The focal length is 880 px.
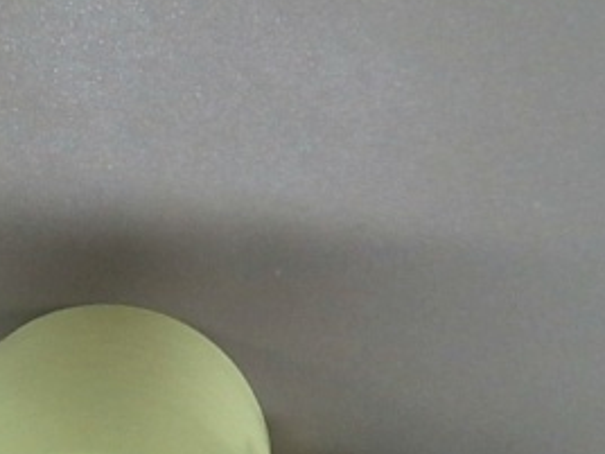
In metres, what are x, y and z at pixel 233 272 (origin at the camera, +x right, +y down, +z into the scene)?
(-0.016, 0.010, 0.201)

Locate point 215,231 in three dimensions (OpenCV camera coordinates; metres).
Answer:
(-0.020, 0.001, 0.200)

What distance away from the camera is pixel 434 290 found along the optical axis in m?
0.209

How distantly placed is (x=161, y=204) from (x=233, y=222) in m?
0.017

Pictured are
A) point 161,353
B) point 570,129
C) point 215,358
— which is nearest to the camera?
point 161,353

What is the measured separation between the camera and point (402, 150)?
20.6cm

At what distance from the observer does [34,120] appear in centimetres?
19.2

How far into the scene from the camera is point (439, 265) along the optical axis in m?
0.209

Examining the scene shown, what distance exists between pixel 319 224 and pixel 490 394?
0.057 m

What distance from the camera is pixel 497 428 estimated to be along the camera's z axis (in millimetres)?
213

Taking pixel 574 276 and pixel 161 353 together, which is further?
pixel 574 276

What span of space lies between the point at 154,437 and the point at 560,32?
0.451 feet

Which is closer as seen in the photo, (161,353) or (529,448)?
(161,353)

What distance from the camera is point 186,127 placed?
0.647 ft

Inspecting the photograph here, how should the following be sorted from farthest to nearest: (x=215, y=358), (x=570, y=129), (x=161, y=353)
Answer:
(x=570, y=129)
(x=215, y=358)
(x=161, y=353)

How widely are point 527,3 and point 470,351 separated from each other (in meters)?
0.082

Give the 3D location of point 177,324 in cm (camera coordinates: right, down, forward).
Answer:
(-2.9, 2.2, 19.6)

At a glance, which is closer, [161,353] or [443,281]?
[161,353]

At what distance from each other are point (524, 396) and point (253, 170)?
83 millimetres

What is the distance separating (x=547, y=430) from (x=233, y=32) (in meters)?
0.118

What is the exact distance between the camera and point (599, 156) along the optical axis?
0.213 metres

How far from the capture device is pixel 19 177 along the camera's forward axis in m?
0.192

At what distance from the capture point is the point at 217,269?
20.0cm
